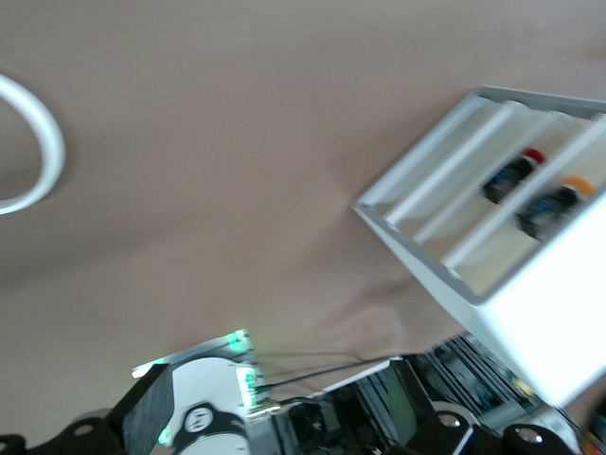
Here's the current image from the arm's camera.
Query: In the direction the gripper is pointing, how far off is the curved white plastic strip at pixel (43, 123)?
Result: Estimated 25.1 centimetres.
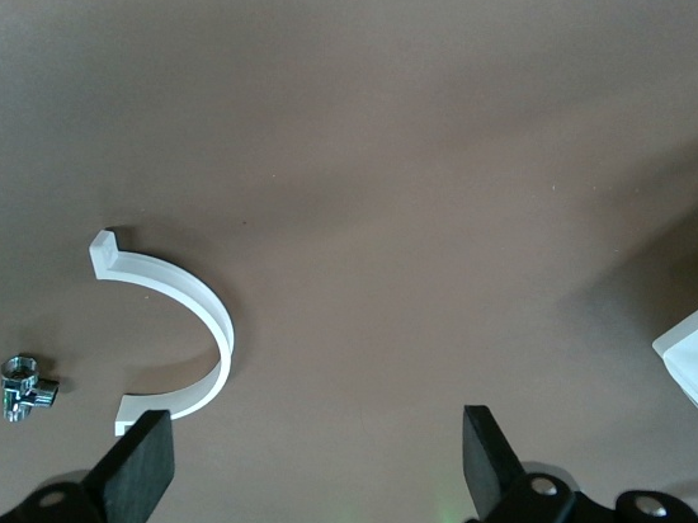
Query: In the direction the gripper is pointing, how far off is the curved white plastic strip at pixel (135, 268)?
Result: Estimated 17.3 centimetres.
